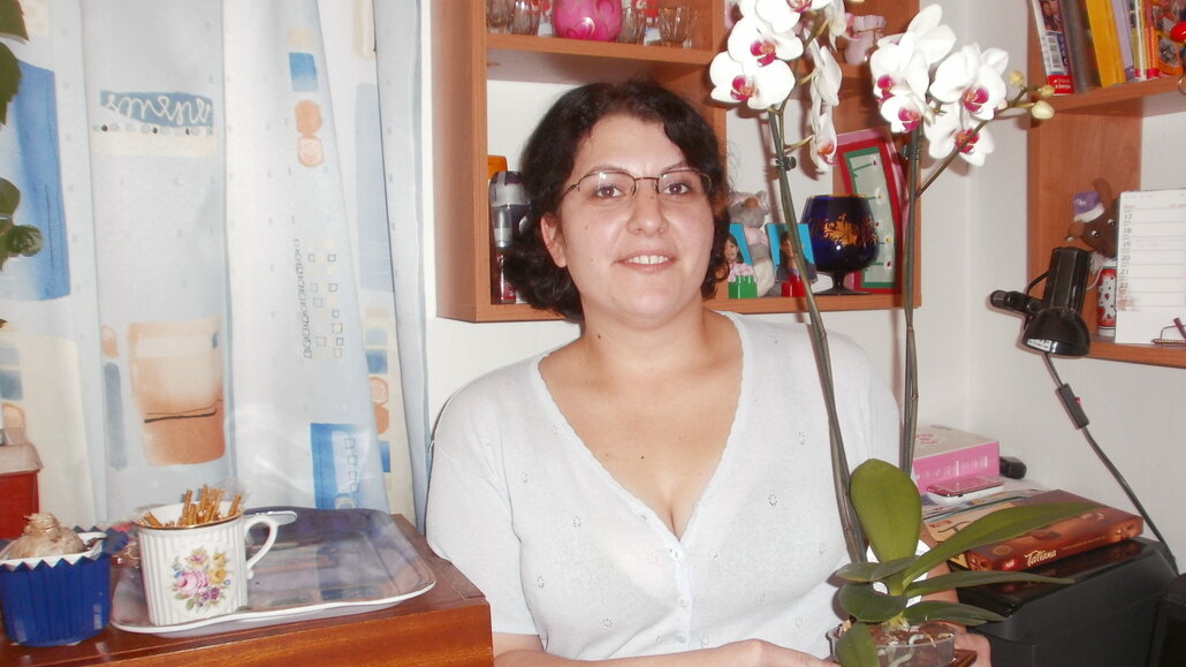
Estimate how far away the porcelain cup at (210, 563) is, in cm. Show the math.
Edge pixels: (137, 533), (278, 533)
Physical size: about 11.3 cm
Apparent size = 278 - 137 = 141 px
Focal length: about 1040 px
Depth = focal length * physical size / apparent size = 1040 * 11.3 / 141 = 83.3 cm
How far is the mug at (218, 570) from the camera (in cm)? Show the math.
Edge pixels: (137, 533), (278, 533)
Physical size: about 11.3 cm
Apparent size = 278 - 137 = 141 px
Depth = focal length * physical size / apparent size = 1040 * 11.3 / 141 = 83.3 cm
